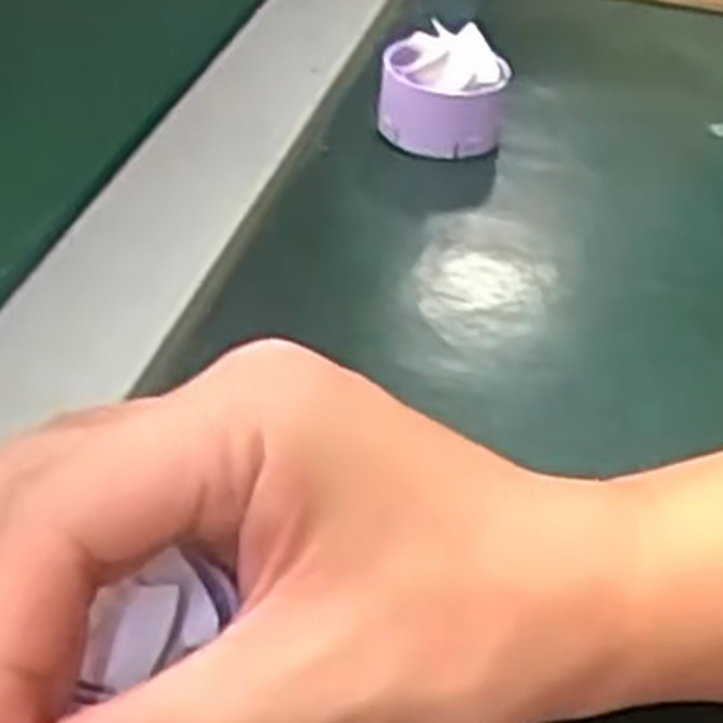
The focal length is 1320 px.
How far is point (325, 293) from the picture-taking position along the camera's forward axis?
15.96 inches

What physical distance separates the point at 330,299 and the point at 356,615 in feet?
0.621

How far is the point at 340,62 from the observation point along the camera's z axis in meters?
0.511

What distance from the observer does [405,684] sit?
0.228 m

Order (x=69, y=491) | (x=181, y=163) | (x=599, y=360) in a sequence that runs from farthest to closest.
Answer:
(x=181, y=163) > (x=599, y=360) > (x=69, y=491)

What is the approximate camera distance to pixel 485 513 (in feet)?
0.791

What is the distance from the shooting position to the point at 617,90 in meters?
0.522

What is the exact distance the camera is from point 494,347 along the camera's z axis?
1.309ft

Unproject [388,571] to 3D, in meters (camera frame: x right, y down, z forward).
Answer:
(0.005, 0.036, 0.228)

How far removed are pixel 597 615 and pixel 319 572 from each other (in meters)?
0.054

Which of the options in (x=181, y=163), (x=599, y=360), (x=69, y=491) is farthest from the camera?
(x=181, y=163)

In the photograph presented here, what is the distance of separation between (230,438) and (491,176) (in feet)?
0.887

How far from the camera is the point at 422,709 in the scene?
9.06 inches

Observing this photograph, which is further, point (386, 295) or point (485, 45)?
point (485, 45)

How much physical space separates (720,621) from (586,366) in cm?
15.4

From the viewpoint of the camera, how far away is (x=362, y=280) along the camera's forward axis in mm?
413

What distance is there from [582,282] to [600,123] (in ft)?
0.329

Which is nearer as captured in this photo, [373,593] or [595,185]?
[373,593]

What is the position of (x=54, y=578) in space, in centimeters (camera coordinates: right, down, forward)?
(-5.0, 3.5, 21.8)

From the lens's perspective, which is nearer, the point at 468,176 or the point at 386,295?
the point at 386,295

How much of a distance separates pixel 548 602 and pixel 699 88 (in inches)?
13.49

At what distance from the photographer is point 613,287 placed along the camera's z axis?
41.6cm

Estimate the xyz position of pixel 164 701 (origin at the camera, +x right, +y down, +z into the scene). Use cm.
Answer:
(-3.2, 5.6, 22.1)
